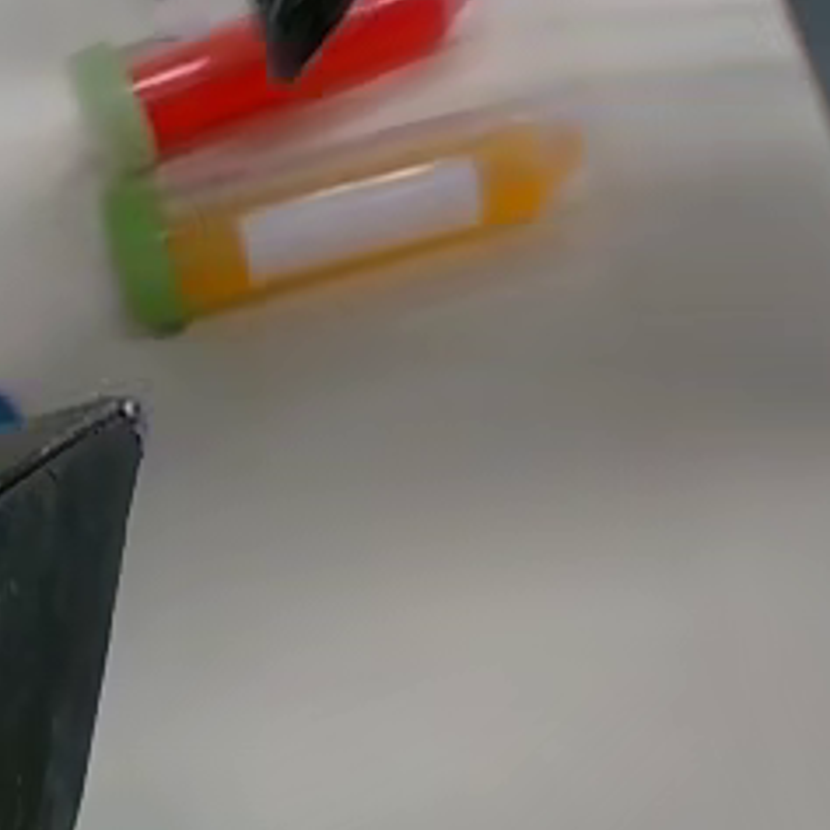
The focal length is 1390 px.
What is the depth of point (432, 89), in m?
0.378
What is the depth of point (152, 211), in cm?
31.0
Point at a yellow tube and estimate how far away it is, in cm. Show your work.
Position in the image: (197, 253)
Endpoints: (117, 261), (568, 176)
Size in the image = sqrt((568 - 117)^2 + (261 - 176)^2) = 459 px
True size: about 10.4 cm
Depth = focal length * true size / size in the image = 1390 * 10.4 / 459 = 31.5 cm
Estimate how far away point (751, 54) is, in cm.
37.5
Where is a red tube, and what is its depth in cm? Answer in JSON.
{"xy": [215, 82], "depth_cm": 36.2}
